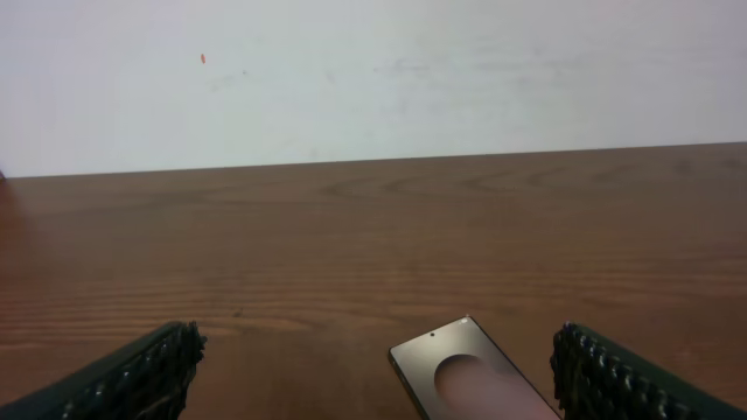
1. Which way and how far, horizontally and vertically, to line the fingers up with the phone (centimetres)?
right: 6.2, then down: 15.1
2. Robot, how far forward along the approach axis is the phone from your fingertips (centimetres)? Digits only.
11.1
